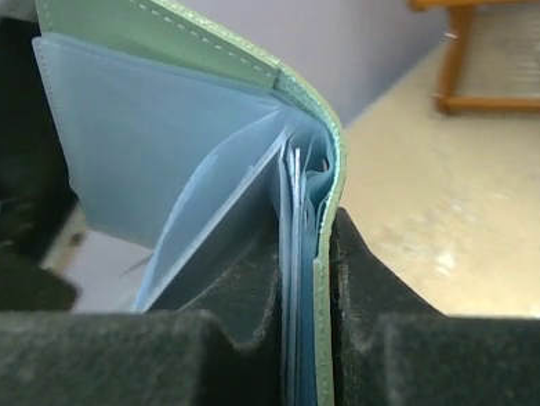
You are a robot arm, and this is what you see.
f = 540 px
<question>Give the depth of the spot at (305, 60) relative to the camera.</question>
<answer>about 66.4 cm</answer>
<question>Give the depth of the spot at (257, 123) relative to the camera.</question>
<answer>about 11.8 cm</answer>
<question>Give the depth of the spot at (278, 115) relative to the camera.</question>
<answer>about 11.4 cm</answer>
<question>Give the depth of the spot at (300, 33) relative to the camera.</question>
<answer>about 63.7 cm</answer>
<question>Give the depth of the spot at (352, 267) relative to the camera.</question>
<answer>about 10.1 cm</answer>
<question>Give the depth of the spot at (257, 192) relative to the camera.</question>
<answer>about 12.5 cm</answer>
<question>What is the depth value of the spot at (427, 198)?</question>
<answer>about 61.4 cm</answer>
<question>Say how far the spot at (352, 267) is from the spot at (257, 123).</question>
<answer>about 3.8 cm</answer>
